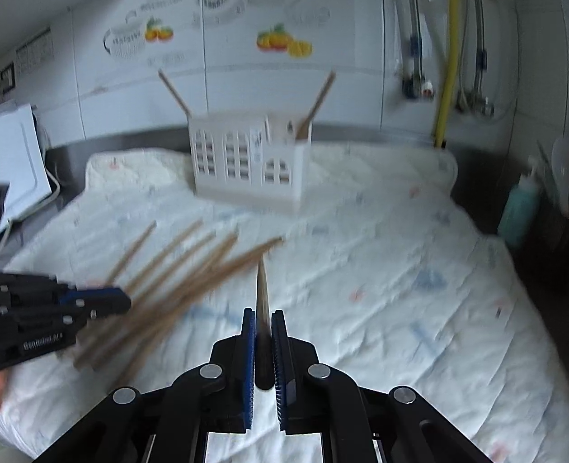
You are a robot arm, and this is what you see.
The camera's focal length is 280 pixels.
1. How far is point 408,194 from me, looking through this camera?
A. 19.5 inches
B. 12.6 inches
A.
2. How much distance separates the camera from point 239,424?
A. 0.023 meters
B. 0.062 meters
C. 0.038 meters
B.
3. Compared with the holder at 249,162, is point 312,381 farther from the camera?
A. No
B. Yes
A.
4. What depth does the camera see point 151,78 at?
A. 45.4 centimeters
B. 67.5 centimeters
A.
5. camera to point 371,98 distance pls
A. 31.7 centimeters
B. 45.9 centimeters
B.
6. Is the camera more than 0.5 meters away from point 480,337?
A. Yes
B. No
B.
